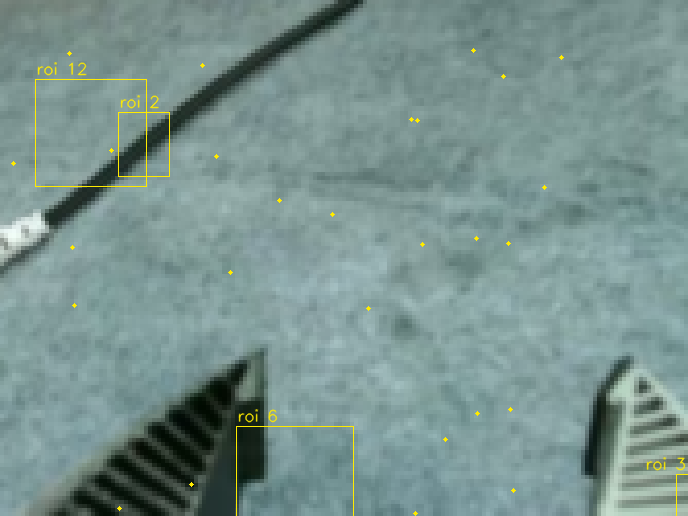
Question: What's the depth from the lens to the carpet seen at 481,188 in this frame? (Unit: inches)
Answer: Approximately 8.4 inches.

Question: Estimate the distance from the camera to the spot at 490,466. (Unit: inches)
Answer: Roughly 6.9 inches.

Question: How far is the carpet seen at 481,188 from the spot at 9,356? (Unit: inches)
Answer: About 5.3 inches apart.

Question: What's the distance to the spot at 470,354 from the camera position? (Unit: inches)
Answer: Estimated at 7.5 inches.

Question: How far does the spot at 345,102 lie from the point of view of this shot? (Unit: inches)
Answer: I'd estimate 9.4 inches.

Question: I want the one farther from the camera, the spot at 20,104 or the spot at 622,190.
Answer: The farther one is the spot at 20,104.

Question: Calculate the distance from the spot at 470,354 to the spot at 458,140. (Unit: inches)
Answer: Straight line: 2.5 inches.

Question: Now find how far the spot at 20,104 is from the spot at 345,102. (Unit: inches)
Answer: That's roughly 4.5 inches.

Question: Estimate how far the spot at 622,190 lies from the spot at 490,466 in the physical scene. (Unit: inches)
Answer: It comes to 3.1 inches.

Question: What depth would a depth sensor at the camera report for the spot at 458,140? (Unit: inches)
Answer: Close to 8.8 inches.

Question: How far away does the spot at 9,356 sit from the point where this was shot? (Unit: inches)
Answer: 8.5 inches or so.

